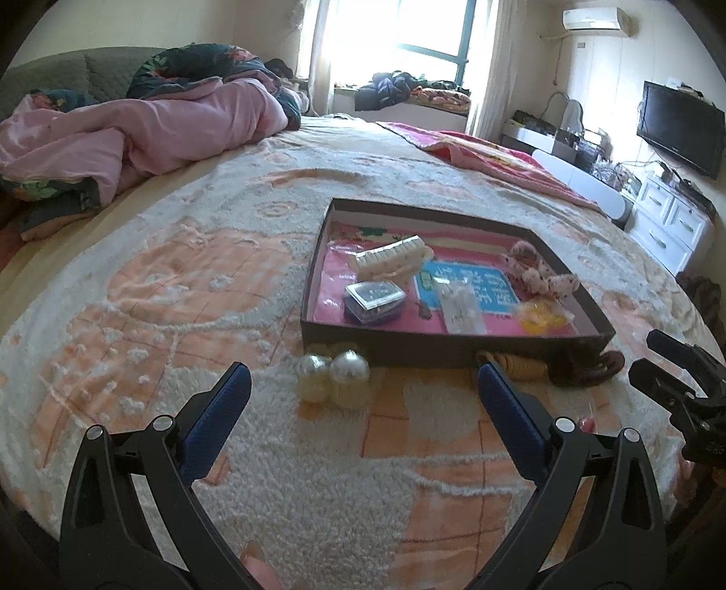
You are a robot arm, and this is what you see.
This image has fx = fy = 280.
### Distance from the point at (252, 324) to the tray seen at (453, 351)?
about 15.6 centimetres

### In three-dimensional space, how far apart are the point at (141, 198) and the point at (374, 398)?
about 54.7 centimetres

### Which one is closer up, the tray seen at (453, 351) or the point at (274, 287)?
the tray seen at (453, 351)

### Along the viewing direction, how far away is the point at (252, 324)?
about 21.3 centimetres

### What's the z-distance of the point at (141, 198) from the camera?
about 39.5 centimetres

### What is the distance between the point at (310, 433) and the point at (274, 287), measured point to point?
about 14.7 centimetres

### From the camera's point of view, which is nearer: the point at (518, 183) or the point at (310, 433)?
the point at (310, 433)

